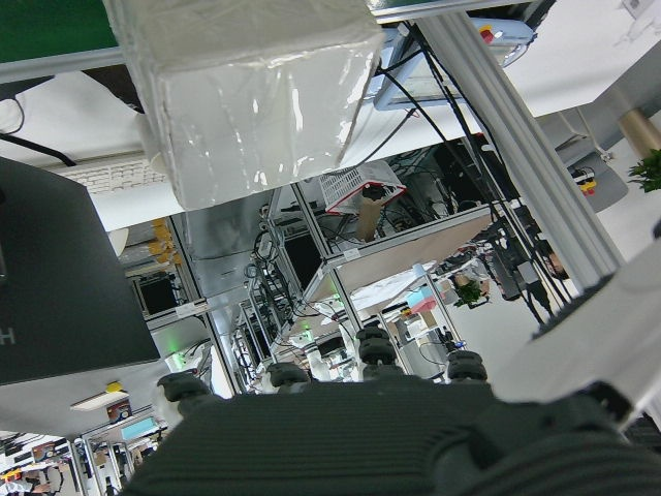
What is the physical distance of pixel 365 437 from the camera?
10.9 cm

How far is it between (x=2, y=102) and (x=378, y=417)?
777 mm

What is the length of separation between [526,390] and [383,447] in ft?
0.135

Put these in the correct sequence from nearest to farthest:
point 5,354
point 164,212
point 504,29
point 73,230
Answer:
point 5,354, point 73,230, point 504,29, point 164,212

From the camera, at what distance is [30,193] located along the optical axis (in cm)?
64.8

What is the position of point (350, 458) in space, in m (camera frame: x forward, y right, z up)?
(0.104, 0.004, -0.045)

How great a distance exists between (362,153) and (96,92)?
73.2 cm

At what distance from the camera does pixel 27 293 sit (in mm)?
551

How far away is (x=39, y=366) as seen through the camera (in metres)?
0.519

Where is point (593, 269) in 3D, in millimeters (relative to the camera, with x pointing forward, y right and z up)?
(543, 296, -20)

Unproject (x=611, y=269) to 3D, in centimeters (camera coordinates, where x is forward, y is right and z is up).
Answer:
(54.2, 31.7, -2.0)

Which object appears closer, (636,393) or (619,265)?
(636,393)

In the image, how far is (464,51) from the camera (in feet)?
2.058

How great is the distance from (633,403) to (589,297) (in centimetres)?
3.8

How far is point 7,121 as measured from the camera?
2.322 feet

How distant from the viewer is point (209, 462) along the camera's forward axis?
0.102m

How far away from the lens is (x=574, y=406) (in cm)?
10.9

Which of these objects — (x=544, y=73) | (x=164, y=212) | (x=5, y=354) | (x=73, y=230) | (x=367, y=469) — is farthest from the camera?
(x=544, y=73)

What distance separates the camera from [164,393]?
0.212m

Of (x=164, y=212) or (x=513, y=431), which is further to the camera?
(x=164, y=212)

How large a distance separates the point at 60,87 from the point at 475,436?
78.9 centimetres

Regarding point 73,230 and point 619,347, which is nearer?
point 619,347

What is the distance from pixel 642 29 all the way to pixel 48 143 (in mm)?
1491
